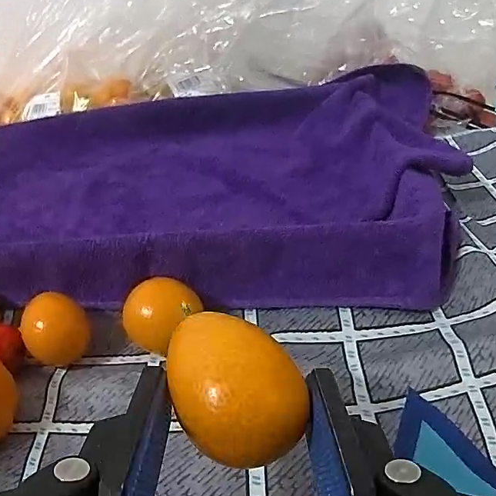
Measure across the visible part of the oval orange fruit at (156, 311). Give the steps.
Real size ≈ 3.1 cm
Opposite edges: (132, 340), (181, 283)
Apparent size = √((181 − 132)² + (340 − 283)²) = 75 px
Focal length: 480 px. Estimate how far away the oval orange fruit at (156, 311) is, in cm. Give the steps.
Depth = focal length × real size / apparent size = 480 × 3.1 / 75 = 19.8 cm
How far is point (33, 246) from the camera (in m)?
0.212
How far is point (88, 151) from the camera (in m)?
0.374
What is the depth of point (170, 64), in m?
0.399
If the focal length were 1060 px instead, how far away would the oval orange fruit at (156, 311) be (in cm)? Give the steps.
Depth = focal length × real size / apparent size = 1060 × 3.1 / 75 = 43.8 cm
